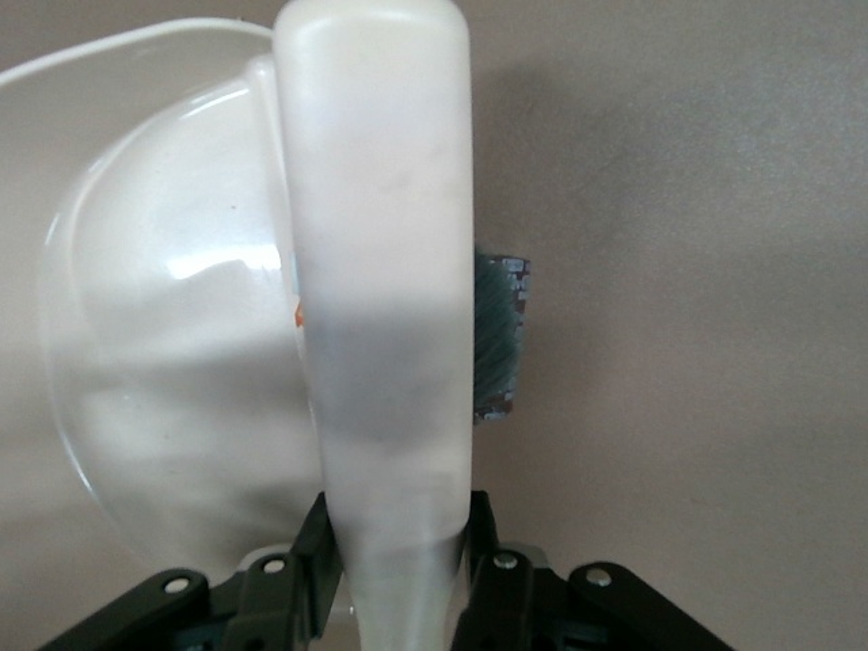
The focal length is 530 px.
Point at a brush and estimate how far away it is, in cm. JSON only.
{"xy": [381, 244], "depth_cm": 10.2}
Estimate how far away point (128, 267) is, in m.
0.183
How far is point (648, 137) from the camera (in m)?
0.165
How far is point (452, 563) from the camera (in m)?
0.132
